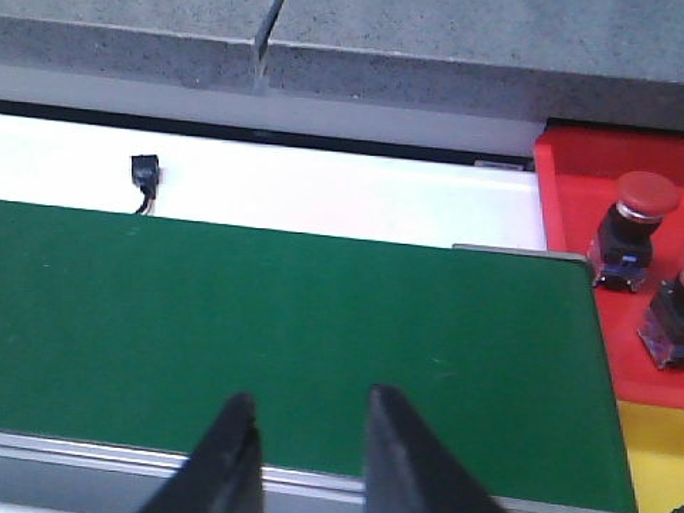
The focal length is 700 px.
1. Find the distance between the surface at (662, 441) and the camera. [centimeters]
About 39cm.
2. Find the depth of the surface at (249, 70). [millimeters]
About 523mm.
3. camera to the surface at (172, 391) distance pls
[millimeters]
About 326mm.
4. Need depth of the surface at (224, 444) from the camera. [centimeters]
About 9cm.
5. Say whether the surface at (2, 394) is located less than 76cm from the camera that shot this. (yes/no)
Yes.
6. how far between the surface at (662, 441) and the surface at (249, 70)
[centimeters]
About 37cm.
